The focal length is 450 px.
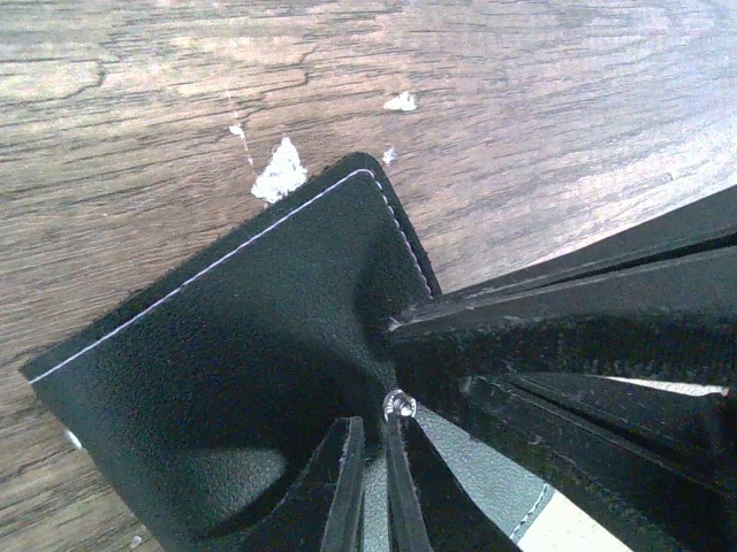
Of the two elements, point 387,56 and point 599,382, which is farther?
point 387,56

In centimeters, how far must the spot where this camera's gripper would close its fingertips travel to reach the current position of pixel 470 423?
2.2

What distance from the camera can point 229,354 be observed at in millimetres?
83

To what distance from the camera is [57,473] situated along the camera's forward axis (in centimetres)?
8.5

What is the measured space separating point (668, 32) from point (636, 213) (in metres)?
0.09

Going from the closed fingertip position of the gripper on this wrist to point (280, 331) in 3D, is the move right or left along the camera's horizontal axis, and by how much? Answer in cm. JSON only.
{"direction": "left", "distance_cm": 1.8}

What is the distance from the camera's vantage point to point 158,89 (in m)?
0.10

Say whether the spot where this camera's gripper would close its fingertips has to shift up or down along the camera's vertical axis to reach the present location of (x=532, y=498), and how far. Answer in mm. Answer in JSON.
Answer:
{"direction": "down", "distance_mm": 23}

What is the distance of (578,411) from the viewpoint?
8.2 cm

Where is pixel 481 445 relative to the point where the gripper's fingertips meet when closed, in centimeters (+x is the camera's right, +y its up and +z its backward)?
(2.7, -0.7, -1.8)

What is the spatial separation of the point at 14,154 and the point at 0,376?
0.134ft

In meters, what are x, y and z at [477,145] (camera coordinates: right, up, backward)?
(0.032, 0.042, -0.139)

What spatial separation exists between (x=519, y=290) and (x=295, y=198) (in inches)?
1.82

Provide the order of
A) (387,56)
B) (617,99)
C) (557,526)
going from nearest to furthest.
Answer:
1. (387,56)
2. (557,526)
3. (617,99)

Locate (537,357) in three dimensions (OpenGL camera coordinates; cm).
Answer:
(2.4, -1.1, -6.6)

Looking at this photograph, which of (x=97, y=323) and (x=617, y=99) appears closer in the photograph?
(x=97, y=323)

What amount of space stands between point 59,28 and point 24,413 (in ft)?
0.24

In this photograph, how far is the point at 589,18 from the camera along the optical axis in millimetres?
169

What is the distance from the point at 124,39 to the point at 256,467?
91 mm

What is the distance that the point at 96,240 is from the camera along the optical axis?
0.09 m

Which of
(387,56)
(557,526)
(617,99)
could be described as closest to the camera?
(387,56)

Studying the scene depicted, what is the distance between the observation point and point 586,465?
0.07 meters

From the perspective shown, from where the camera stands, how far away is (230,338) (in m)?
0.08

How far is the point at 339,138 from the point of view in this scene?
116mm

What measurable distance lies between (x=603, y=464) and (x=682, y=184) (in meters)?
0.18

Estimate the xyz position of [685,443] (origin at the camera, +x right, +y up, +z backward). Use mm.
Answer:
(55, -29, -78)

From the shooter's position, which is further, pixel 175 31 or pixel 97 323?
pixel 175 31
